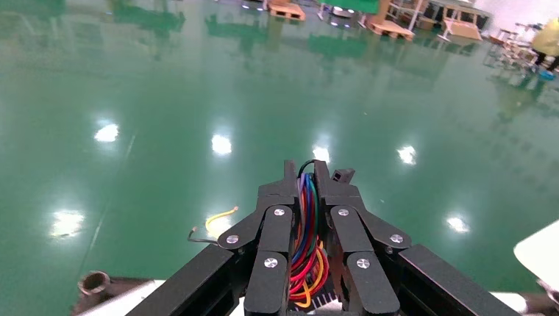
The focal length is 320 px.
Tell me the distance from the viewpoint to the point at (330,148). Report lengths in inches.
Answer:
93.3 in or so.
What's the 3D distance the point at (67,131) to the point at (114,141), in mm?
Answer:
About 277 mm apart.
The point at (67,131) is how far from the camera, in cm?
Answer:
189.9 cm, roughly.
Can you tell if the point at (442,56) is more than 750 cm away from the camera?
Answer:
no
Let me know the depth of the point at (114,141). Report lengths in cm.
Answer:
It's 191.2 cm away.
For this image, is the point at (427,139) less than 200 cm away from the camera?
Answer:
no
